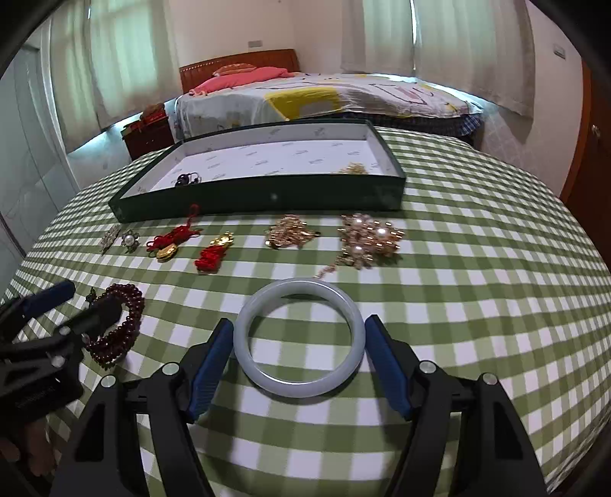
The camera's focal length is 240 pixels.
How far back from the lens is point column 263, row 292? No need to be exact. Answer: 13 cm
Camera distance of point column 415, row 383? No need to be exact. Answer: 7 cm
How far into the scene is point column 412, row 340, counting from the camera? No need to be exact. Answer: 11 cm
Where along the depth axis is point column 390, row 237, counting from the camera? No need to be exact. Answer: 15 cm
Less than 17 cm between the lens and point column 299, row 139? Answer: no
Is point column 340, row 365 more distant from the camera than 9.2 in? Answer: no
